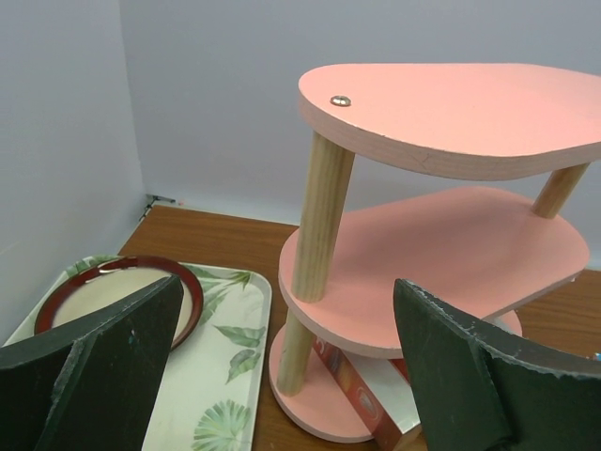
distance camera the surface at 536,113 26.0 centimeters
Tell me the distance between the surface at 536,113 and the surface at 477,222. 20.4 centimeters
Seen from the camera, which is farther off, the surface at 271,137 or the surface at 24,185? The surface at 271,137
